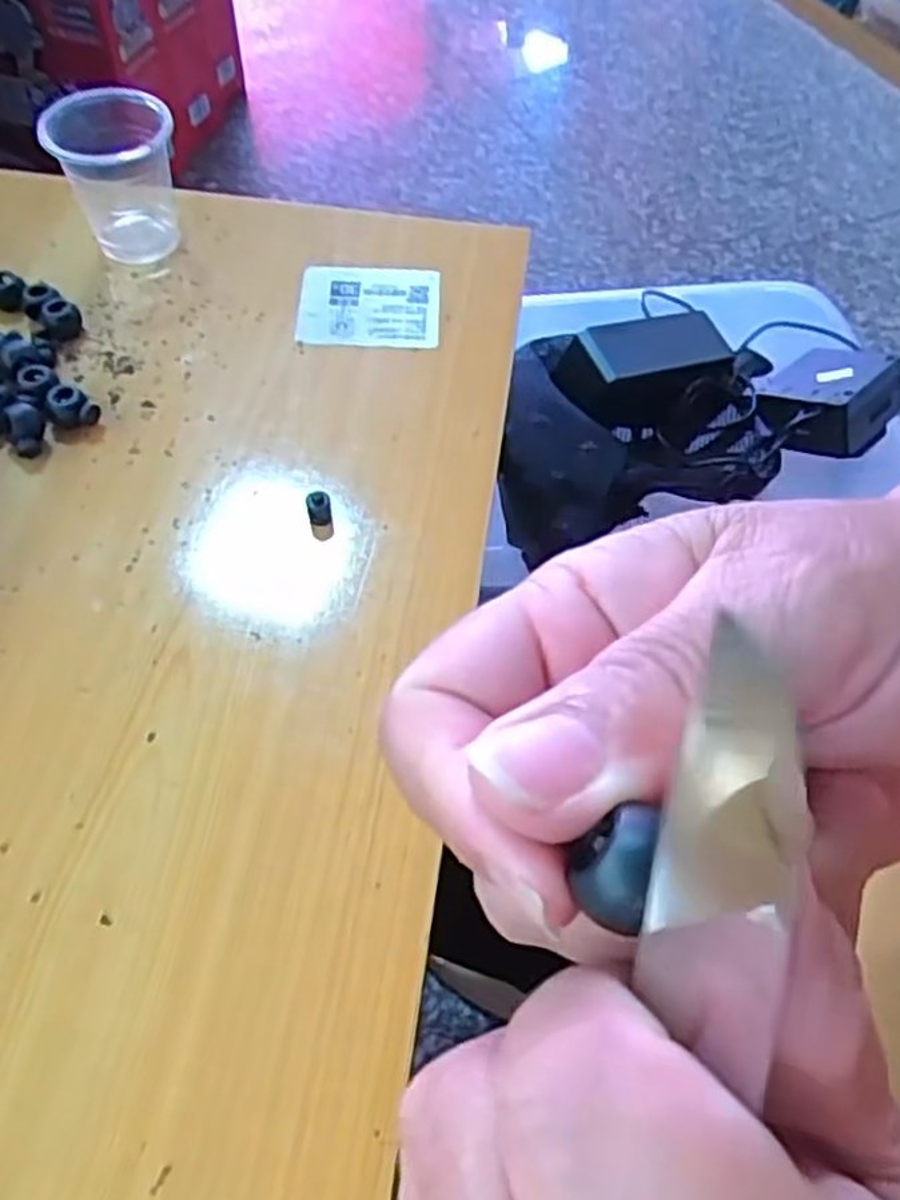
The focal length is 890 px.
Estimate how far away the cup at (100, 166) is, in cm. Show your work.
Opposite edges: (118, 88), (119, 264)
Real span ≈ 7.5 cm
Span in the image = √((119 - 118)² + (264 - 88)²) = 176 px
Depth = focal length × real span / span in the image = 890 × 7.5 / 176 = 37.9 cm
